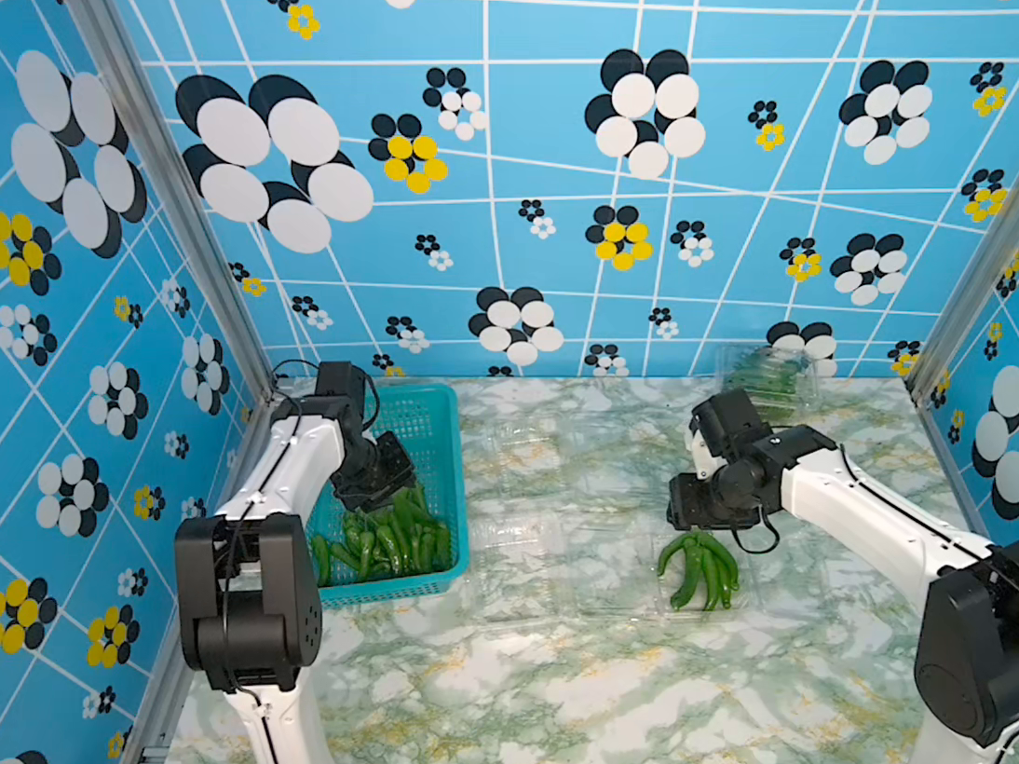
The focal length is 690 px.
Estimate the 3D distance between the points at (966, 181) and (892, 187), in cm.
10.0
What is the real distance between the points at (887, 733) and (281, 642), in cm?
72.8
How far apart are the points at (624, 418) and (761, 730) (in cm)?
53.3
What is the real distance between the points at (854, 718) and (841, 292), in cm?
65.1
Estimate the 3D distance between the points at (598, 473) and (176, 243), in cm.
71.2
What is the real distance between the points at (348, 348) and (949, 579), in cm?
101.1
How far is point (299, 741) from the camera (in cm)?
58.9
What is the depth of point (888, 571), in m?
0.56
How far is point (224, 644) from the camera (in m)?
0.53
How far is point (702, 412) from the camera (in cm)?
76.4
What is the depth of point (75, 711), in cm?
80.1
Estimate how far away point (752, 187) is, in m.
0.99
